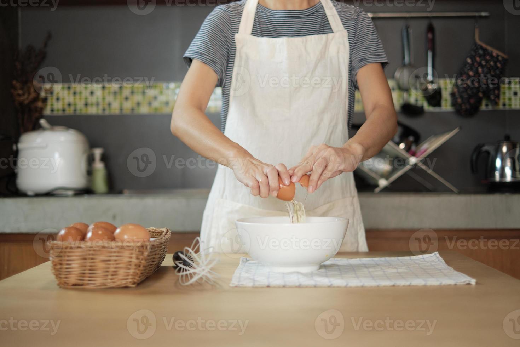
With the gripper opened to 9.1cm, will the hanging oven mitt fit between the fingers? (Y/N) N
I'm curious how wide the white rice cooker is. Around 25cm, I'd say.
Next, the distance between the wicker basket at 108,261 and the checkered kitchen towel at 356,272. approx 45cm
